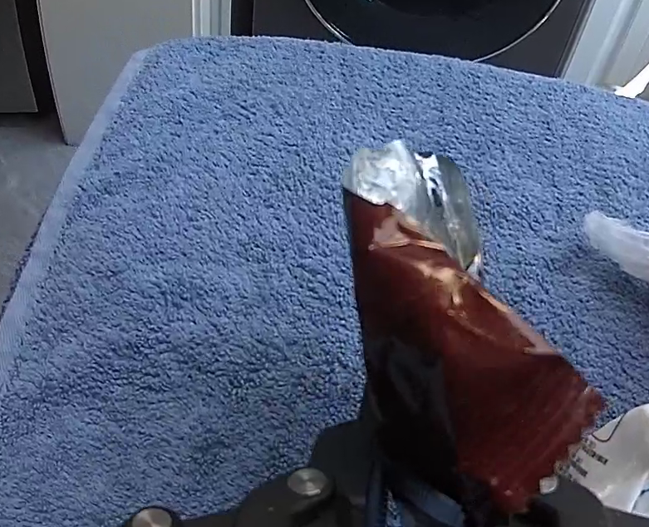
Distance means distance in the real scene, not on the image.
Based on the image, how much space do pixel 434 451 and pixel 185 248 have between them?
166 mm

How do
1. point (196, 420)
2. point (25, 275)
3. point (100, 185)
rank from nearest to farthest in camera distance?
point (196, 420), point (25, 275), point (100, 185)

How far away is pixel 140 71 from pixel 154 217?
0.136 m

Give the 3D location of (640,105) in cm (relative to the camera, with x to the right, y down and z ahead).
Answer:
(25.0, -12.9, 34.0)

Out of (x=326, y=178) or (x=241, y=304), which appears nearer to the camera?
(x=241, y=304)

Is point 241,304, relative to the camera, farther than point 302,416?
Yes

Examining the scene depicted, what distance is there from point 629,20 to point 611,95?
0.659m

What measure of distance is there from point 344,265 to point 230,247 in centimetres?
5.1

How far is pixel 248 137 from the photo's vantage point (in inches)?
10.65

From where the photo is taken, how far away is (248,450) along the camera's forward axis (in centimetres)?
16.8

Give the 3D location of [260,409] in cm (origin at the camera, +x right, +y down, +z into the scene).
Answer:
(-2.4, 5.2, 17.9)

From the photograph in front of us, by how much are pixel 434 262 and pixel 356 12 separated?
84.5 cm

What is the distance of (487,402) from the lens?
0.071 metres

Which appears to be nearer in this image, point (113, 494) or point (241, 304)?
point (113, 494)

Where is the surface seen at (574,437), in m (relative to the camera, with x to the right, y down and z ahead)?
(0.037, 0.027, 0.069)

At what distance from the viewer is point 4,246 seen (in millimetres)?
838

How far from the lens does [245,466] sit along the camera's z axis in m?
0.164

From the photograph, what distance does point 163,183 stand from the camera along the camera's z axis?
24.5 centimetres

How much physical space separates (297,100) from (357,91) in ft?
0.130

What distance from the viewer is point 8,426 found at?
161 millimetres

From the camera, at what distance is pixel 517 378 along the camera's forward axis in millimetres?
70

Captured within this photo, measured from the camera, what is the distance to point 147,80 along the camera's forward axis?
0.983 ft

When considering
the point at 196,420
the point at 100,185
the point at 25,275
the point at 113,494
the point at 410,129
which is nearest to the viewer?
the point at 113,494
